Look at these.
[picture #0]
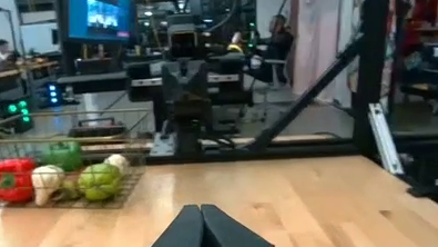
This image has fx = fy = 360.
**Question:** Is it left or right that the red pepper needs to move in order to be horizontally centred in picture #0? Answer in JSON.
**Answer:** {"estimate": "right"}

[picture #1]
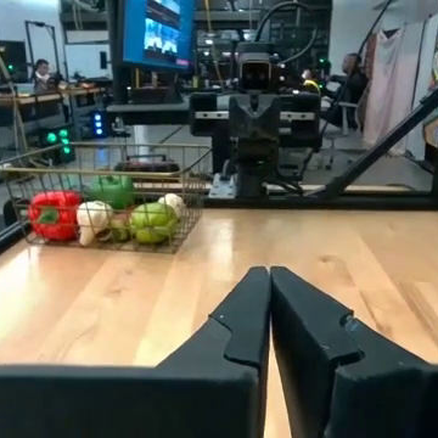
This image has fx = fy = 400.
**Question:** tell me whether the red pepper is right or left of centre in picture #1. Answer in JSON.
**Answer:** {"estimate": "left"}

